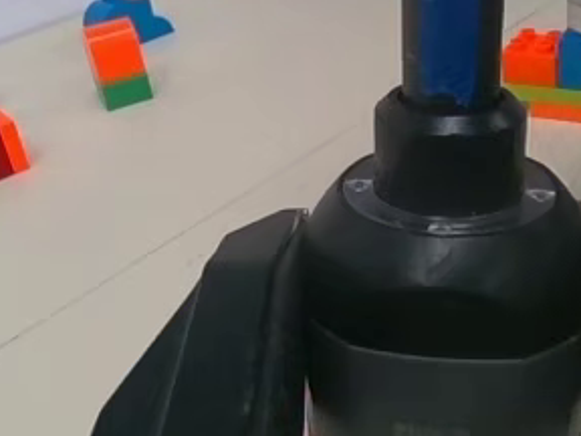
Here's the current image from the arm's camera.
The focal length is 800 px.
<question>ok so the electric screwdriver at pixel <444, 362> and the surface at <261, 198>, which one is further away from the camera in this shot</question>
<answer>The surface at <261, 198> is farther.</answer>
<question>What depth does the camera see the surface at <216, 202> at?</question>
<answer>Roughly 395 millimeters from the viewpoint.</answer>
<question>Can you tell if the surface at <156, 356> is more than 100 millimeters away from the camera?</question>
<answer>No.</answer>
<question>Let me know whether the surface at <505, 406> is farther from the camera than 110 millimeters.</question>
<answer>No.</answer>
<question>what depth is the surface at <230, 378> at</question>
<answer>Maybe 67 millimeters.</answer>
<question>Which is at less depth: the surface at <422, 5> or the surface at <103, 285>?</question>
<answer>Going with the surface at <422, 5>.</answer>
